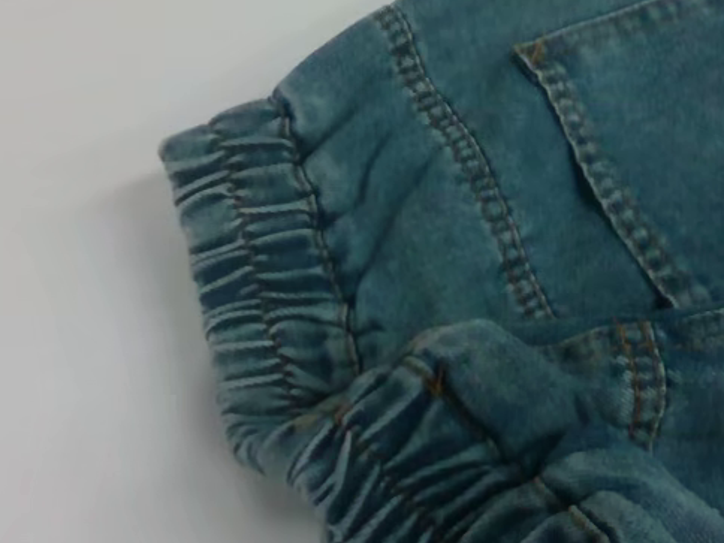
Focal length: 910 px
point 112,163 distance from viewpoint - 0.31 m.
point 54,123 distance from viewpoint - 0.32 m.
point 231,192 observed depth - 0.29 m.
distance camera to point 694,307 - 0.28 m.
